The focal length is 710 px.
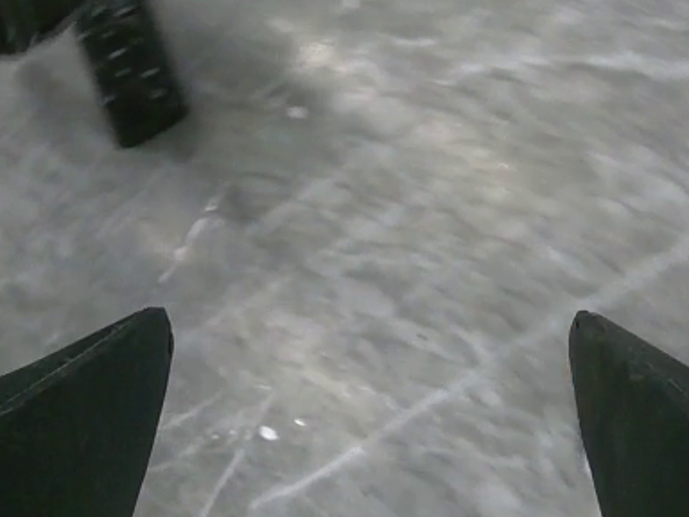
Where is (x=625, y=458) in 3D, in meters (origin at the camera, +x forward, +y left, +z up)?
(0.112, -0.045, -0.032)

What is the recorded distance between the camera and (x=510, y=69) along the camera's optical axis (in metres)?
0.291

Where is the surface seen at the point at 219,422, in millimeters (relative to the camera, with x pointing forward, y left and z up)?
(319, 55, -73)

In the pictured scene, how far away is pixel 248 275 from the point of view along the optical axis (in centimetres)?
32.1

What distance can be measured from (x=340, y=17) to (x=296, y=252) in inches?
4.26

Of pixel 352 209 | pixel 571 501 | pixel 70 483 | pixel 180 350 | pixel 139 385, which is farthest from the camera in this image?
pixel 180 350

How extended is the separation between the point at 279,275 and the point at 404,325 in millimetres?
61

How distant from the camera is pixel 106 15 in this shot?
0.341 m

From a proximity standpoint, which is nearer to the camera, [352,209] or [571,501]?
[571,501]

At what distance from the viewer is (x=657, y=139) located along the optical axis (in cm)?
26.9

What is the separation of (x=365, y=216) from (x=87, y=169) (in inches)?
5.75

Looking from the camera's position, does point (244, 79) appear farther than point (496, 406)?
Yes

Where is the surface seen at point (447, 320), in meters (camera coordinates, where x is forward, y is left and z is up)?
(0.290, -0.043, -0.025)

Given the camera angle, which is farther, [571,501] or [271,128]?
[271,128]

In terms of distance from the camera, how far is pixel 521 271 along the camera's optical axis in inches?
11.10

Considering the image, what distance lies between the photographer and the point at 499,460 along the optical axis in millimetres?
278

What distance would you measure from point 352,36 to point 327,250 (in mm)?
97

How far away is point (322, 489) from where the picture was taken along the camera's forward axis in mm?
301

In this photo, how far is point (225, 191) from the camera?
328 millimetres

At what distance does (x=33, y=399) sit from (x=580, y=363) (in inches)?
3.91

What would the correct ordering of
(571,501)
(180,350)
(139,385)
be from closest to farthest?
(139,385)
(571,501)
(180,350)

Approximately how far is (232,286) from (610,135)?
0.575ft

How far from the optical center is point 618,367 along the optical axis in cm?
11.5
